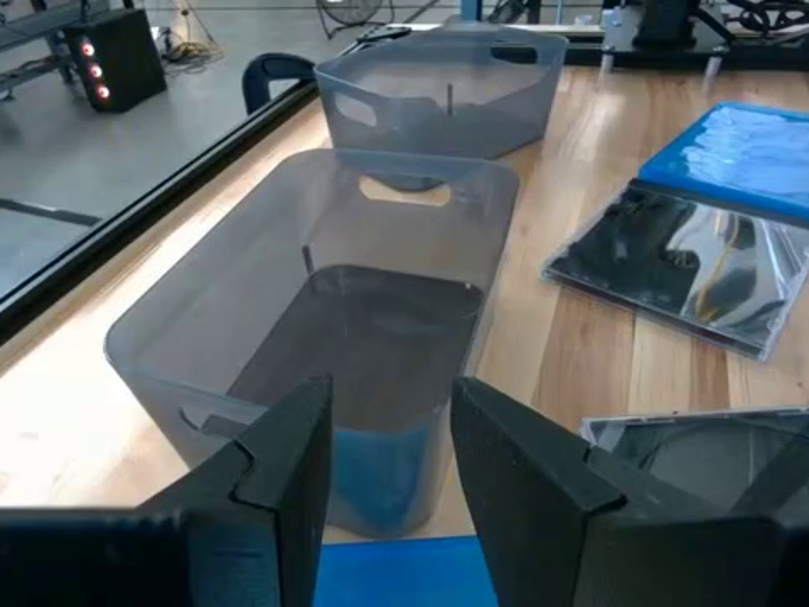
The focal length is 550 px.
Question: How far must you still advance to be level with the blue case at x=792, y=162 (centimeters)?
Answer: about 31.5 centimeters

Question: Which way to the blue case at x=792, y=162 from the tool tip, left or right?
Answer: right

